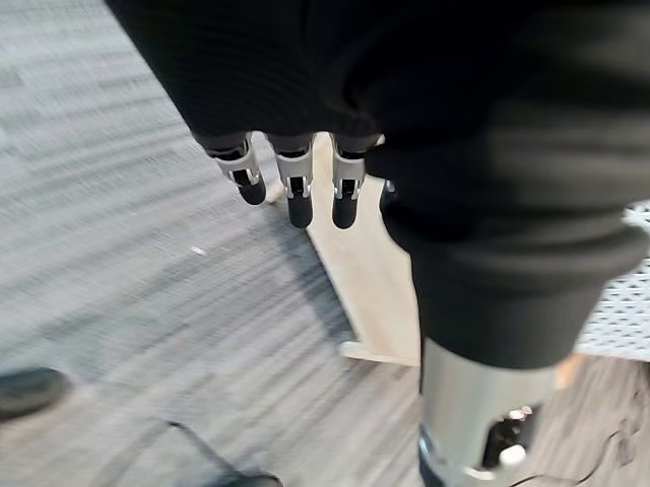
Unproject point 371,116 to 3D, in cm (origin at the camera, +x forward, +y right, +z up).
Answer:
(6.1, 0.7, 2.8)

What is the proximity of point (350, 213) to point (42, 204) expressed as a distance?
0.55 metres

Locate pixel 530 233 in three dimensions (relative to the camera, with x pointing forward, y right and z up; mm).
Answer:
(52, 32, 5)

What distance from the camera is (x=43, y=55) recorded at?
51.8cm

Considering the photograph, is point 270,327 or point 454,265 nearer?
point 454,265

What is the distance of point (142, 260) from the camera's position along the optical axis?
1.829 ft

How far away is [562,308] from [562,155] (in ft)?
0.10

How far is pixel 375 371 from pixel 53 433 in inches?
24.47

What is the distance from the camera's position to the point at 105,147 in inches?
21.69

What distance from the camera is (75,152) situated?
528mm

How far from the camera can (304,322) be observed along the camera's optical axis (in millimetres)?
709

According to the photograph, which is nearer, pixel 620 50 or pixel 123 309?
pixel 620 50

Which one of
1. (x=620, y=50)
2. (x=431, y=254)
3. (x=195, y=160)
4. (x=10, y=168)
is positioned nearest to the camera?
(x=620, y=50)

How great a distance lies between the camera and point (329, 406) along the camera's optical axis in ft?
2.36

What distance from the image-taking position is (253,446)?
0.62m

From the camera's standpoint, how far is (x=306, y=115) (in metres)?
0.08

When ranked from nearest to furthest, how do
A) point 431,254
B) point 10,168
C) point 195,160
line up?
point 431,254
point 10,168
point 195,160

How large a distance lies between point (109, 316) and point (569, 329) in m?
0.62

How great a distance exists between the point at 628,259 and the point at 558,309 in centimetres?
1.5

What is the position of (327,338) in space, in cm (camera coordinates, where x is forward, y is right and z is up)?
(73.8, -1.1, -17.8)

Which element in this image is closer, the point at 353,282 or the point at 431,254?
the point at 431,254

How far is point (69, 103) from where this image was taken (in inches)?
20.94
